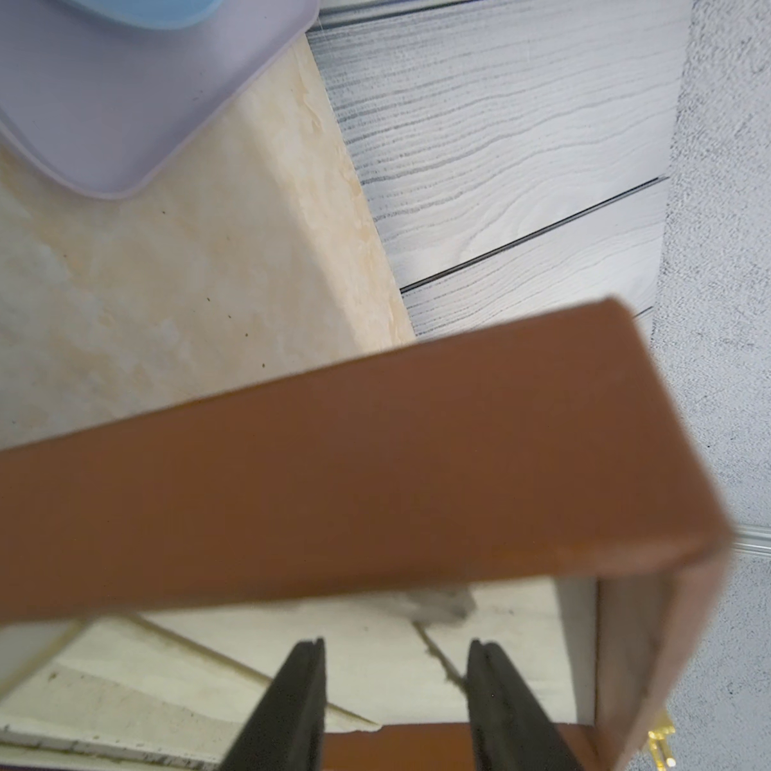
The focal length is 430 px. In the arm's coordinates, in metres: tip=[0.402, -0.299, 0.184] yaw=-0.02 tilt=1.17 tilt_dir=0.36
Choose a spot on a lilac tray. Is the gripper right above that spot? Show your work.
Lilac tray: at (125, 98)
Where the gripper would land: (383, 652)
Error right in the picture ≈ 0.063 m, after correcting for the viewing angle (in raw pixels, the point is left of the landing spot)
Error up in the picture ≈ 0.169 m
Picture right, in the arm's axes = (cos(yaw), sin(yaw)) = (cos(-0.02), sin(-0.02)) = (1.000, -0.020)
Picture up, in the arm's axes = (-sin(yaw), cos(yaw)) = (0.020, 1.000)
Move = error right · picture right + error up · picture up = 0.063 · (1.000, -0.020) + 0.169 · (0.020, 1.000) = (0.066, 0.168) m
Goal = tip + move = (0.402, -0.299) + (0.066, 0.168) = (0.468, -0.131) m
Length of the move = √(0.066² + 0.168²) = 0.180 m
Lined up (within 0.02 m)? 0.180 ≥ 0.02, so no
